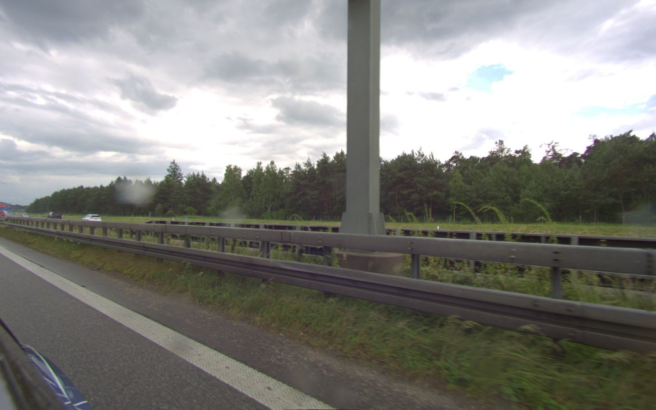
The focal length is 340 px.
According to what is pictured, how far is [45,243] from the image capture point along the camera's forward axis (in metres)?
14.1

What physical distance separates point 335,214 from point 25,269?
189 ft

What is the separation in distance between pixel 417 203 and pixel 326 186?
66.5 ft

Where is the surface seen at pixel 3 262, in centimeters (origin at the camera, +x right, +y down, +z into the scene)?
(-948, 170, 1012)

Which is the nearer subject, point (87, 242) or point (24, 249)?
point (87, 242)

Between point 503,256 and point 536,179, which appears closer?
point 503,256

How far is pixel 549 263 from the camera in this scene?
2903mm

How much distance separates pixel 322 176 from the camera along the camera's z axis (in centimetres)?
6674

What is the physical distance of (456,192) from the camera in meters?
48.5

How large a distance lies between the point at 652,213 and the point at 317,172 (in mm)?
50706

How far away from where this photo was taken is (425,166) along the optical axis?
171 feet

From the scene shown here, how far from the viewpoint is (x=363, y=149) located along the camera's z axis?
544cm

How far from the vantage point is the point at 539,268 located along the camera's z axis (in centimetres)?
298

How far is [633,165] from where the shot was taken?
3912 cm

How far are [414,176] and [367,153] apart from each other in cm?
5086

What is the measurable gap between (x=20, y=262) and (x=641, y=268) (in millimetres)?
13489

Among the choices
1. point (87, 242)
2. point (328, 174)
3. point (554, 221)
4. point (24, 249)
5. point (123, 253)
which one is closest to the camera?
point (554, 221)

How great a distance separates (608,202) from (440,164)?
19949mm

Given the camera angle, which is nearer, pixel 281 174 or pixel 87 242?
pixel 87 242

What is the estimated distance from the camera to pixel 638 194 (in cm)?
3929

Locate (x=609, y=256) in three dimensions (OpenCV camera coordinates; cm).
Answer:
(219, 39, 261)

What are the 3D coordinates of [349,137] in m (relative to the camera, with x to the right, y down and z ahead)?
(0.44, -1.06, 5.64)

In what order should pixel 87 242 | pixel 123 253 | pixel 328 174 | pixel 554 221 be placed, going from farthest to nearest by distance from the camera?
pixel 328 174, pixel 87 242, pixel 123 253, pixel 554 221
